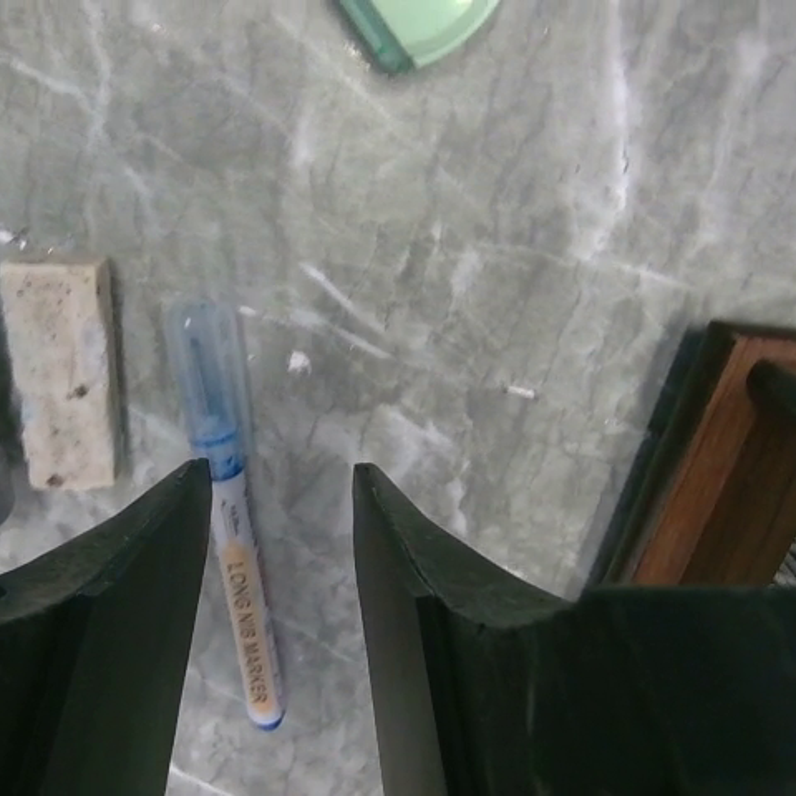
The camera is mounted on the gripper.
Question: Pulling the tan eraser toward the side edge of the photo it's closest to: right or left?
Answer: Left

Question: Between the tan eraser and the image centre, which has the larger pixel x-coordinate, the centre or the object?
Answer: The centre

